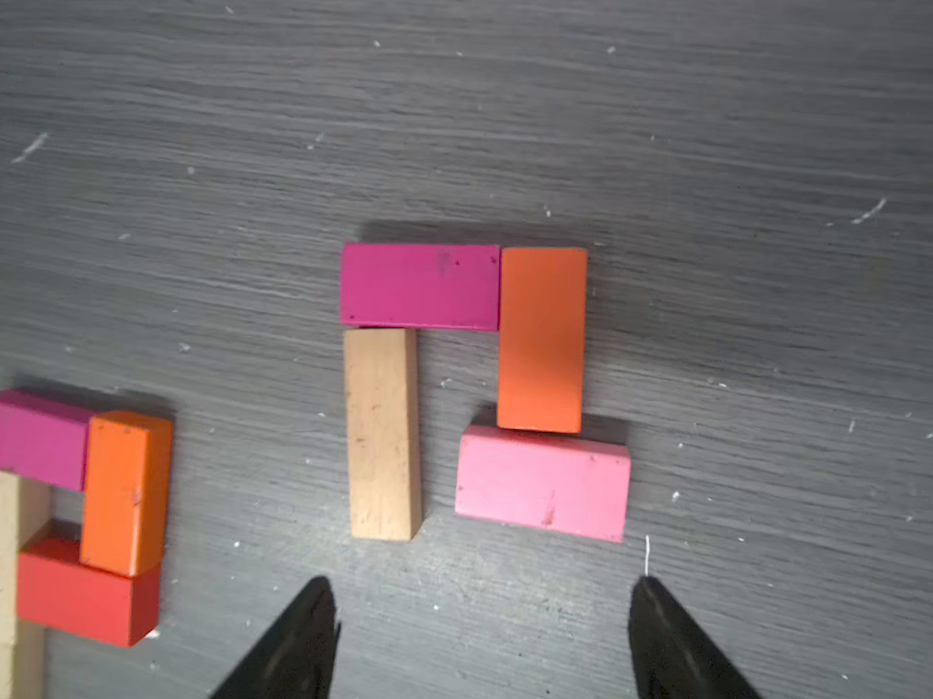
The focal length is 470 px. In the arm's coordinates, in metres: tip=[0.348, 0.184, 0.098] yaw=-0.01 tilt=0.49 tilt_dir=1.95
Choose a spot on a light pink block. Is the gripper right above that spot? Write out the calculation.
Light pink block: pixel (544, 486)
Going straight down, the gripper lands at: (534, 483)
Gap right in the picture ≈ 0.003 m
Gap up in the picture ≈ -0.001 m
Picture right, in the arm's axes = (cos(yaw), sin(yaw)) = (cos(-0.01), sin(-0.01)) = (1.000, -0.010)
Picture up, in the arm's axes = (-sin(yaw), cos(yaw)) = (0.010, 1.000)
Move = gap right · picture right + gap up · picture up = 0.003 · (1.000, -0.010) + (-0.001) · (0.010, 1.000) = (0.003, -0.001) m
Target = tip + move = (0.348, 0.184) + (0.003, -0.001) = (0.351, 0.183) m
Length of the move = √(0.003² + (-0.001)²) = 0.003 m
Lined up (within 0.02 m)? 0.003 < 0.02, so yes
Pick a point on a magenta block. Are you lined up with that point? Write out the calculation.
Magenta block: pixel (421, 284)
Going straight down, the gripper lands at: (534, 483)
Gap right in the picture ≈ -0.041 m
Gap up in the picture ≈ 0.066 m
Picture right, in the arm's axes = (cos(yaw), sin(yaw)) = (cos(-0.01), sin(-0.01)) = (1.000, -0.010)
Picture up, in the arm's axes = (-sin(yaw), cos(yaw)) = (0.010, 1.000)
Move = gap right · picture right + gap up · picture up = -0.041 · (1.000, -0.010) + 0.066 · (0.010, 1.000) = (-0.040, 0.066) m
Target = tip + move = (0.348, 0.184) + (-0.040, 0.066) = (0.308, 0.250) m
Length of the move = √((-0.040)² + 0.066²) = 0.077 m
Lined up (within 0.02 m)? 0.077 ≥ 0.02, so no
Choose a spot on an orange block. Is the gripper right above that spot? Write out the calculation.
Orange block: pixel (541, 336)
Going straight down, the gripper lands at: (534, 483)
Gap right in the picture ≈ 0.003 m
Gap up in the picture ≈ 0.048 m
Picture right, in the arm's axes = (cos(yaw), sin(yaw)) = (cos(-0.01), sin(-0.01)) = (1.000, -0.010)
Picture up, in the arm's axes = (-sin(yaw), cos(yaw)) = (0.010, 1.000)
Move = gap right · picture right + gap up · picture up = 0.003 · (1.000, -0.010) + 0.048 · (0.010, 1.000) = (0.003, 0.048) m
Target = tip + move = (0.348, 0.184) + (0.003, 0.048) = (0.351, 0.232) m
Length of the move = √(0.003² + 0.048²) = 0.048 m
Lined up (within 0.02 m)? 0.048 ≥ 0.02, so no
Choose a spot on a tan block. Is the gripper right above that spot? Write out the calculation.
Tan block: pixel (384, 434)
Going straight down, the gripper lands at: (534, 483)
Gap right in the picture ≈ -0.055 m
Gap up in the picture ≈ 0.013 m
Picture right, in the arm's axes = (cos(yaw), sin(yaw)) = (cos(-0.01), sin(-0.01)) = (1.000, -0.010)
Picture up, in the arm's axes = (-sin(yaw), cos(yaw)) = (0.010, 1.000)
Move = gap right · picture right + gap up · picture up = -0.055 · (1.000, -0.010) + 0.013 · (0.010, 1.000) = (-0.055, 0.014) m
Target = tip + move = (0.348, 0.184) + (-0.055, 0.014) = (0.293, 0.198) m
Length of the move = √((-0.055)² + 0.014²) = 0.057 m
Lined up (within 0.02 m)? 0.057 ≥ 0.02, so no
